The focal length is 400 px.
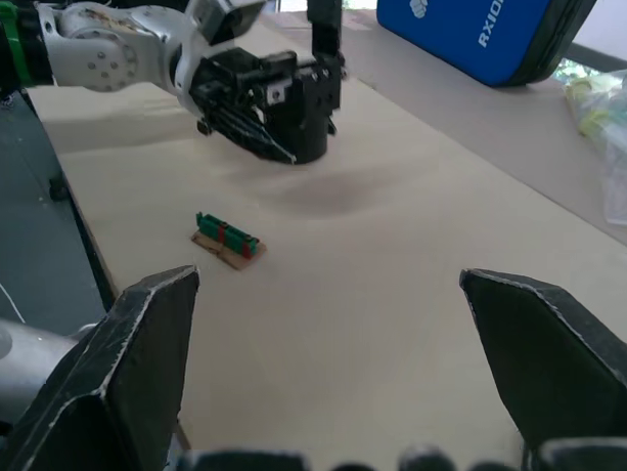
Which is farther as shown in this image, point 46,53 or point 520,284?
point 46,53

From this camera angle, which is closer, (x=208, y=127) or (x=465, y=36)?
(x=208, y=127)

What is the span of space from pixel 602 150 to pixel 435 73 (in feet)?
0.863

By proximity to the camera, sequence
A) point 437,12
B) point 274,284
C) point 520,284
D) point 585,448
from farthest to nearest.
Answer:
1. point 437,12
2. point 274,284
3. point 520,284
4. point 585,448

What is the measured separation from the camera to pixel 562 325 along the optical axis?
6.8 cm

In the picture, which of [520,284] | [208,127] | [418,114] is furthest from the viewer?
[418,114]

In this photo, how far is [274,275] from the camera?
10.67 inches

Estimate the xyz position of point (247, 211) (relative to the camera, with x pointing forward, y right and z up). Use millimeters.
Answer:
(317, -52, 18)

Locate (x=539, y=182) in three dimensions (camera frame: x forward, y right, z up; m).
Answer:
(0.414, 0.233, 0.054)

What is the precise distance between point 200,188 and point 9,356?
0.244 metres

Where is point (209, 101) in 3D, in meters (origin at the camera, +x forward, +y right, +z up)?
(0.331, -0.086, 0.110)

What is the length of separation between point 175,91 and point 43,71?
0.336 feet

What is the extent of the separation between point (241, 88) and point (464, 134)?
0.290 meters

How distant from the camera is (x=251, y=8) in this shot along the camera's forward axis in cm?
31.6

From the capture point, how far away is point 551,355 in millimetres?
70

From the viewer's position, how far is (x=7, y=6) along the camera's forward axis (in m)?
0.298

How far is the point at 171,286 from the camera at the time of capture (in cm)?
8.3

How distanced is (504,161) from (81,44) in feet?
1.384

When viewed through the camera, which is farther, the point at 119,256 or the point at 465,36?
the point at 465,36

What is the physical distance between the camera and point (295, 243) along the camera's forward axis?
0.976 feet

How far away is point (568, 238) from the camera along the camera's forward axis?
1.137 ft

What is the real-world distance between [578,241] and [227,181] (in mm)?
304

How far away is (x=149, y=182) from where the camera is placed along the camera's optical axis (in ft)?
1.067
